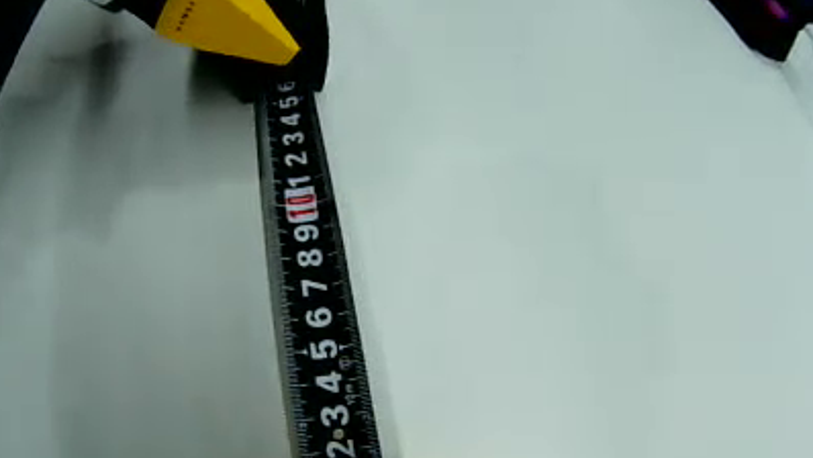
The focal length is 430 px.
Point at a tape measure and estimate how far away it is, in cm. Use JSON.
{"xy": [327, 385], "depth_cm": 11.5}
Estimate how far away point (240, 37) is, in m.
0.133
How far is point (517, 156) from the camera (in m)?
0.158
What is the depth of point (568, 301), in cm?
13.9
